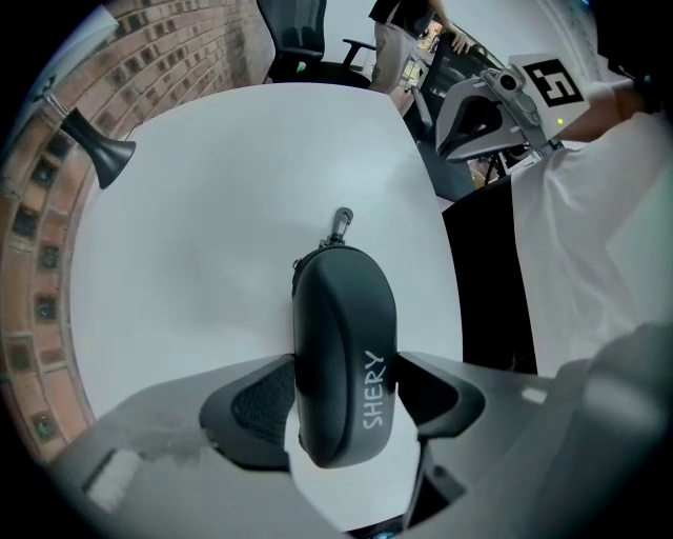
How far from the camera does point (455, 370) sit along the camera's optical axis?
6.5cm

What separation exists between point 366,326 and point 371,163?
18.1 cm

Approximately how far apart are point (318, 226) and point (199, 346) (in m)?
0.154

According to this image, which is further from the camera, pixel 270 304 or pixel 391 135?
pixel 391 135

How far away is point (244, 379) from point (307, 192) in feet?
0.512

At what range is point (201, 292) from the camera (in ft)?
0.368

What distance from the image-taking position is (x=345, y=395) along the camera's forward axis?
3.38 inches

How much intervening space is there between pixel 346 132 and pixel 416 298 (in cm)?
22.3

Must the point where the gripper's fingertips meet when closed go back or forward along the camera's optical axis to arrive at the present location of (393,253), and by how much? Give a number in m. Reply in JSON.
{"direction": "forward", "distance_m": 0.044}

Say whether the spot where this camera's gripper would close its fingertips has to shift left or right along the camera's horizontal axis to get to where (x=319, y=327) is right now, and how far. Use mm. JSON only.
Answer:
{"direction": "left", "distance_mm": 22}

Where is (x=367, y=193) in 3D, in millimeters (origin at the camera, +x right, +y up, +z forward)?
(28, 86, 158)

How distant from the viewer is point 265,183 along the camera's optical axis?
137 millimetres

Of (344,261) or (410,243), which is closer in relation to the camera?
(344,261)

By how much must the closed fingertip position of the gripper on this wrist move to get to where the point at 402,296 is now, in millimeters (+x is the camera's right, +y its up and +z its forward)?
(52, 31, 39)

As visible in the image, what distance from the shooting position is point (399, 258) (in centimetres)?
15.4

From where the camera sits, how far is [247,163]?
13.5cm

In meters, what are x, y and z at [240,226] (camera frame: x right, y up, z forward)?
(-0.091, 0.042, 0.127)

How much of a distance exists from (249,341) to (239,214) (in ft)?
0.374

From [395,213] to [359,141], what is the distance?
11.0 centimetres

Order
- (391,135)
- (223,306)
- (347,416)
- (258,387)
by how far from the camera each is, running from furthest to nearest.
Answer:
(391,135)
(223,306)
(347,416)
(258,387)

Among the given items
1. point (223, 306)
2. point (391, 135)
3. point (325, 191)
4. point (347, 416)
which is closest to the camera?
point (347, 416)

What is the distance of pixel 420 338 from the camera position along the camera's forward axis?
14.6cm

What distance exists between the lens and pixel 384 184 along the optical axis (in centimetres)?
16.5

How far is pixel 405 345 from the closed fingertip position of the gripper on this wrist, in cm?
6.6

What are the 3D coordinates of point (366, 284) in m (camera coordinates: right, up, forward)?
(0.018, -0.008, 0.109)

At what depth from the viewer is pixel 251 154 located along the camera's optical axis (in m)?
0.138
